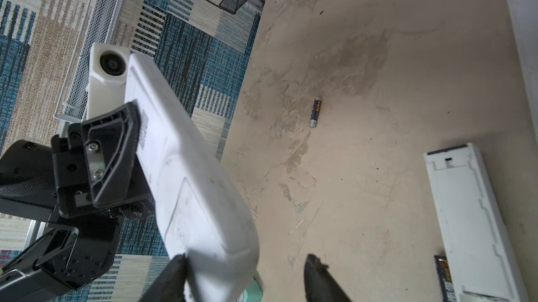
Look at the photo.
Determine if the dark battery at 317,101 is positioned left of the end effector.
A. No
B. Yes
A.
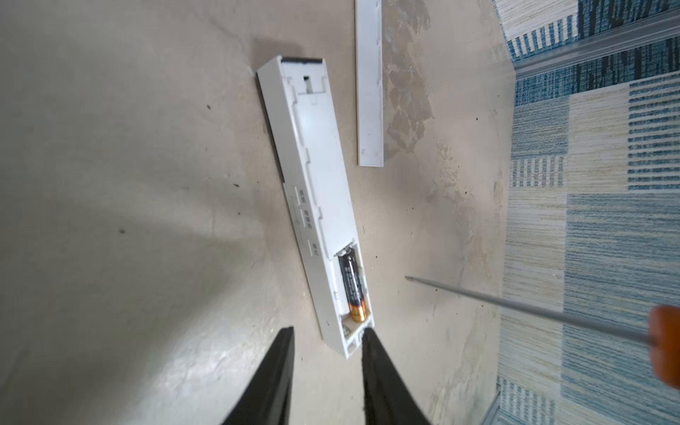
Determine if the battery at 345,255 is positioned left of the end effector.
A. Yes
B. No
B.
